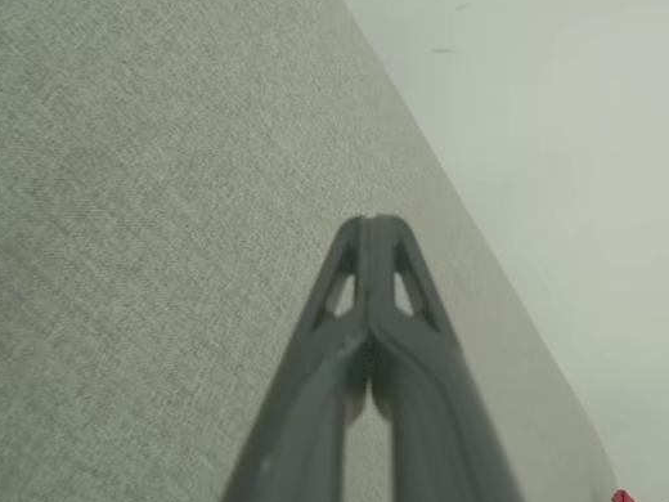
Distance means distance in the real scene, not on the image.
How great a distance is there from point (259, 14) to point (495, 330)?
0.913 feet

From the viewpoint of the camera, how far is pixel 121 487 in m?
0.161

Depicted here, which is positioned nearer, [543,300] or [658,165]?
[658,165]

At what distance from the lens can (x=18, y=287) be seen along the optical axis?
14.7cm

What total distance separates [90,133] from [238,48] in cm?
8.6

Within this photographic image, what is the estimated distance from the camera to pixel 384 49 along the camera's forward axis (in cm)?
58.3

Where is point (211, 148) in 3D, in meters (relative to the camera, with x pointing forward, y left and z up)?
(0.209, 0.041, 0.034)

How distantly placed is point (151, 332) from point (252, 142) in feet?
0.280

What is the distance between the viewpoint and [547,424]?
493mm

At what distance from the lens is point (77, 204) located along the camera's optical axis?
0.163 meters

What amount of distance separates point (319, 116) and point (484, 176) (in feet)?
1.408

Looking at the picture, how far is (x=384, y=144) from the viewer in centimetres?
34.2

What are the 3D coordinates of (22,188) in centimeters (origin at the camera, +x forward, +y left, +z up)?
(15.1, 7.5, 1.5)

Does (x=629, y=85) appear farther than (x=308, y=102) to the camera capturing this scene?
Yes

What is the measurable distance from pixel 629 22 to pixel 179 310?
0.509 metres

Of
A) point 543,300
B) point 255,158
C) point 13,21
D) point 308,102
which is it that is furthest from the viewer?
point 543,300

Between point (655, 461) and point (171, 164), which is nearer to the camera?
point (171, 164)

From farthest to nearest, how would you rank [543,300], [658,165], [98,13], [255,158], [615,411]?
[615,411]
[543,300]
[658,165]
[255,158]
[98,13]

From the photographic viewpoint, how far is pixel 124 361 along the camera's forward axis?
6.54 inches

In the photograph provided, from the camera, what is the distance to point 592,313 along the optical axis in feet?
2.635

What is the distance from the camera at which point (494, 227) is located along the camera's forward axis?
725mm

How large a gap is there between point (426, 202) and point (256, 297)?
19.2 centimetres

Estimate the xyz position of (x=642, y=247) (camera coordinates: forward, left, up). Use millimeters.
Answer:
(713, -354, 3)
